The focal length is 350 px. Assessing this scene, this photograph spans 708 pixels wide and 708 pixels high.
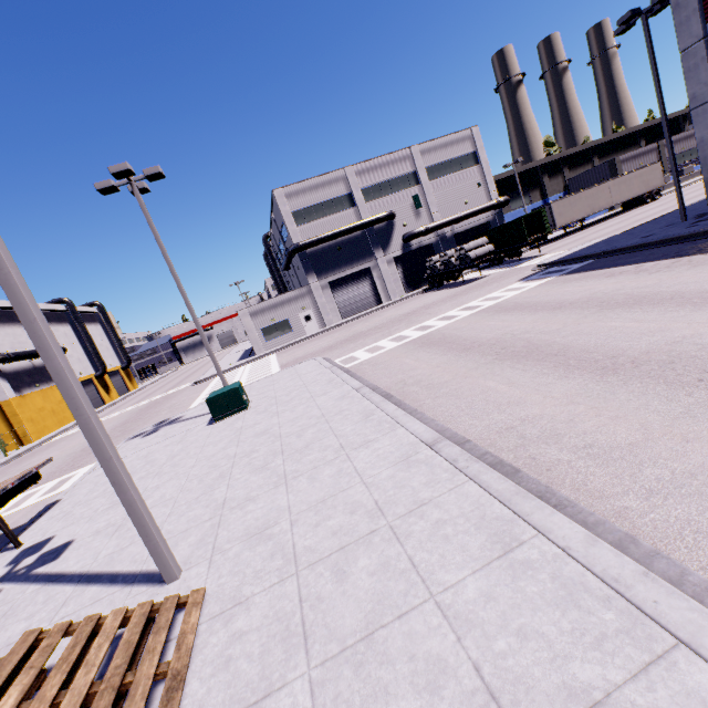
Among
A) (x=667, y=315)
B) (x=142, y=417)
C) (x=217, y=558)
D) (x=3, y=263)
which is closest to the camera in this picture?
(x=3, y=263)

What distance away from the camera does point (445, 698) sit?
253 centimetres

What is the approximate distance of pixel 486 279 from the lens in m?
28.3

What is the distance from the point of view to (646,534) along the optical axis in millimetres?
3412

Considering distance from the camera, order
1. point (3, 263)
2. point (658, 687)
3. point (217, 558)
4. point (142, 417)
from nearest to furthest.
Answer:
point (658, 687), point (3, 263), point (217, 558), point (142, 417)

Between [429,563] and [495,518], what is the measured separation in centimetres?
90

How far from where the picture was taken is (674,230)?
1664cm

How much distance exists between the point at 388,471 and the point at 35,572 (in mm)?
7409

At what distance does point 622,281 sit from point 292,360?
62.1 ft

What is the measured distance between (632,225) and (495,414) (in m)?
29.2

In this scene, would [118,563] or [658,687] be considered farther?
[118,563]

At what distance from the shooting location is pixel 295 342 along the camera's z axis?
117ft

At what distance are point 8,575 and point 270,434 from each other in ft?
19.6

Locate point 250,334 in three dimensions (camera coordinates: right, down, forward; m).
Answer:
(-10.74, -2.01, 36.75)

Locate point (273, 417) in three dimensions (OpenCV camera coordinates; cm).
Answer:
(-258, 204, 1138)

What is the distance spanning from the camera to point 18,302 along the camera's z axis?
430 centimetres

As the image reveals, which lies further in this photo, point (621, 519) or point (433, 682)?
point (621, 519)

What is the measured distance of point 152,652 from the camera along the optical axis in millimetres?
3670

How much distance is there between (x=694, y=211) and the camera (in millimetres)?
19875

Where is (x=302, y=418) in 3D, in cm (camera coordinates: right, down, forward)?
(-147, 185, 1012)

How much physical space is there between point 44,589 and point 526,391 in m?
9.64

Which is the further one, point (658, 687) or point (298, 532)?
point (298, 532)

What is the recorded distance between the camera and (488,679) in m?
2.54
